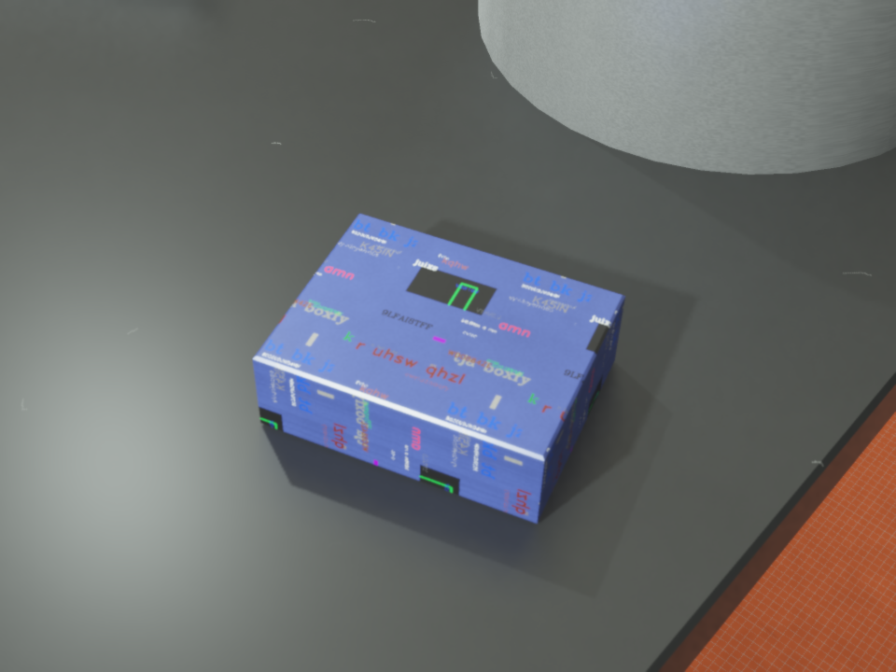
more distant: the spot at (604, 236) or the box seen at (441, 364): The spot at (604, 236)
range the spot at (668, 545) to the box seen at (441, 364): 7.9 cm
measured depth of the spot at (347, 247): 40.1 cm
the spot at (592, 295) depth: 38.9 cm
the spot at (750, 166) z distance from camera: 47.1 cm
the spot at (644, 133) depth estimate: 47.2 cm
